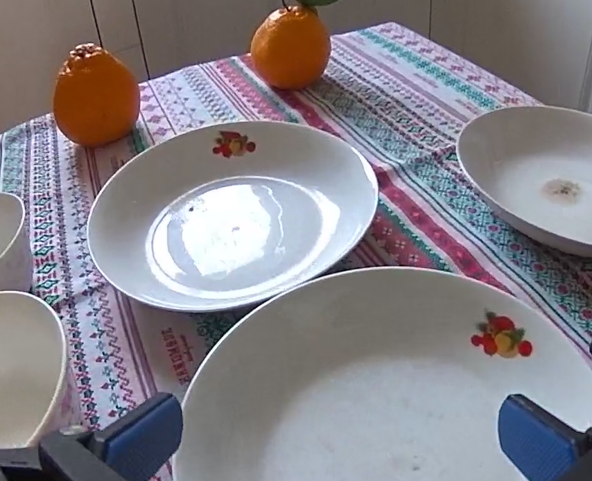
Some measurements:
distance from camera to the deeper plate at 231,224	341 mm
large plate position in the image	389,401
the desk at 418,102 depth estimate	465 mm
